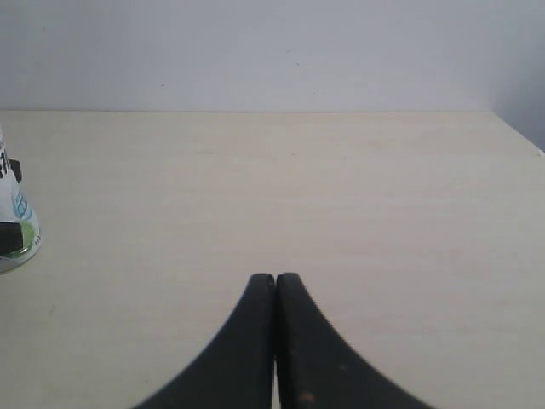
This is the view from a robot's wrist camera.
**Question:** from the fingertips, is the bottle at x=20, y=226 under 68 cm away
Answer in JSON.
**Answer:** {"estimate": true}

